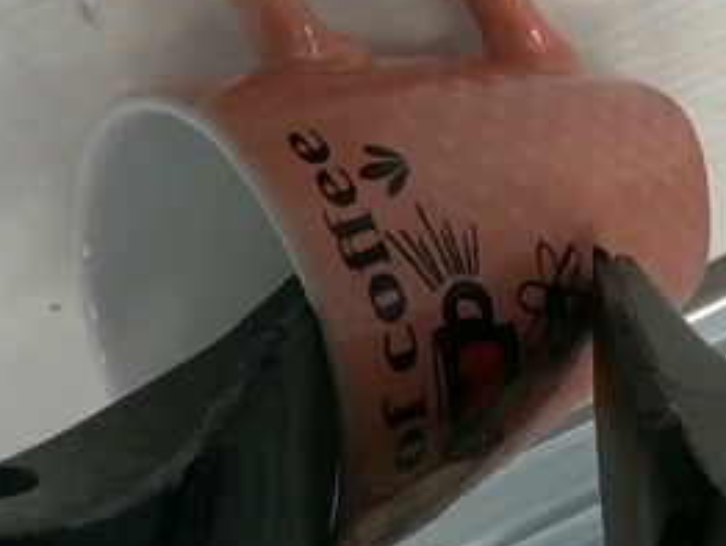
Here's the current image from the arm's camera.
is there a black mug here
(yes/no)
no

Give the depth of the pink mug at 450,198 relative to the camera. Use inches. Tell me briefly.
5.3 in.

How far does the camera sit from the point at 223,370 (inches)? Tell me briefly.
Looks like 4.2 in.

